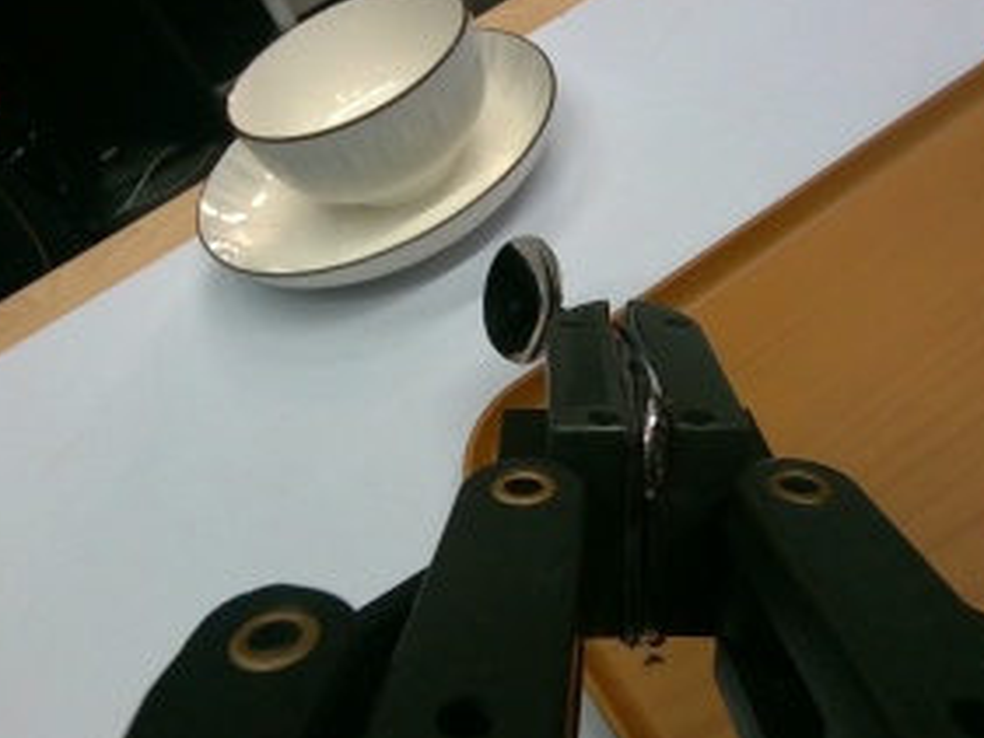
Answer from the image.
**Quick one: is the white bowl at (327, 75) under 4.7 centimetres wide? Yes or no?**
no

